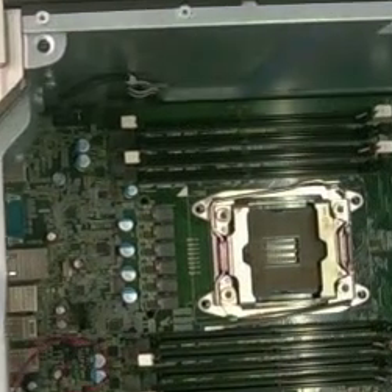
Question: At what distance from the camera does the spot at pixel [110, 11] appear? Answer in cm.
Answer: 21.8

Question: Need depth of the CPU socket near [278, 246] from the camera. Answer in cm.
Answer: 37.5

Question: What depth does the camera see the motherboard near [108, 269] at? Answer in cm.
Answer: 35.5

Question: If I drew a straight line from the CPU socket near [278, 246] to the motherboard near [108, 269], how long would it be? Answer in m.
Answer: 0.101

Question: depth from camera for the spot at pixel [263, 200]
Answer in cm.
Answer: 37.6

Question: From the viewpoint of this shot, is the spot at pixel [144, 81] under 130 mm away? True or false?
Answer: False

